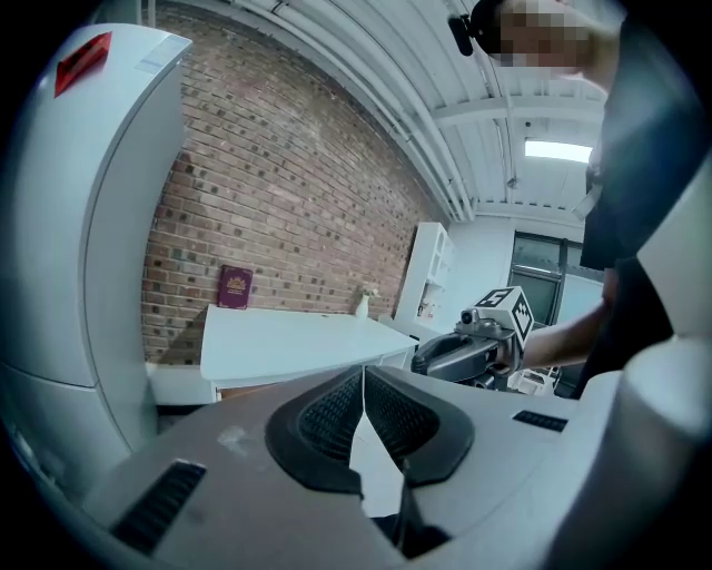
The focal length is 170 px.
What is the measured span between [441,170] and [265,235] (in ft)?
6.33

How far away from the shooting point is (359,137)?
1107 mm

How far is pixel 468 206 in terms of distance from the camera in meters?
2.11

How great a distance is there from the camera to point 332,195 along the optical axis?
42.61 inches

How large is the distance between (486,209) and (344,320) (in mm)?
2961

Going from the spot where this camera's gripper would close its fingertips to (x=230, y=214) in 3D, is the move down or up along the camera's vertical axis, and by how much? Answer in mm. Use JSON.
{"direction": "up", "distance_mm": 412}

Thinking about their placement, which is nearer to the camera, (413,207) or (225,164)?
(225,164)

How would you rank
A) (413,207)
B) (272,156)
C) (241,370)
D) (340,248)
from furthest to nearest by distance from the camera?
(413,207) > (340,248) > (272,156) > (241,370)

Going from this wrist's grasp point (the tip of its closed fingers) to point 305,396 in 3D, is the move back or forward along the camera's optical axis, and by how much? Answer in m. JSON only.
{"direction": "back", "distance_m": 0.050}

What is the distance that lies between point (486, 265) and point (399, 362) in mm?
2260

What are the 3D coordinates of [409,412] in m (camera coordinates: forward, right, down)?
(0.061, 0.021, 0.054)

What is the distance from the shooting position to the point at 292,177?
86.4cm

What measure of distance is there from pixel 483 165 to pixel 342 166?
194.1cm

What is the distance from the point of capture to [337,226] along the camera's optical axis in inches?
46.40

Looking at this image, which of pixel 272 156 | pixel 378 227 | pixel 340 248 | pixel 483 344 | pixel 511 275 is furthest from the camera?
pixel 511 275

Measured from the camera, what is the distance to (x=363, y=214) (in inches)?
52.08

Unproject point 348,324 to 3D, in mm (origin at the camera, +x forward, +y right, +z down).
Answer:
(1163, -80, 276)

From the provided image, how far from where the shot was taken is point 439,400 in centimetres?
5.5

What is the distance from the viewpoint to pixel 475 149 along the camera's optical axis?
144.3 centimetres

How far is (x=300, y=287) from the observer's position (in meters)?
1.08

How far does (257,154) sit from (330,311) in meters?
1.15

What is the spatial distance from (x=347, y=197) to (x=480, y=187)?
231.4 centimetres

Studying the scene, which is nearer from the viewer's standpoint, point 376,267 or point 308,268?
point 308,268

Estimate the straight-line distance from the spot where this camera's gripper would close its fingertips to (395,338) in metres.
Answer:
1.09

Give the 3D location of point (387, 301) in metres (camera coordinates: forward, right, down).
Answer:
(1.840, 0.304, 0.177)

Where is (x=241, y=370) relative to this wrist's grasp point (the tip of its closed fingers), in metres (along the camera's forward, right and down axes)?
(0.276, -0.337, 0.184)
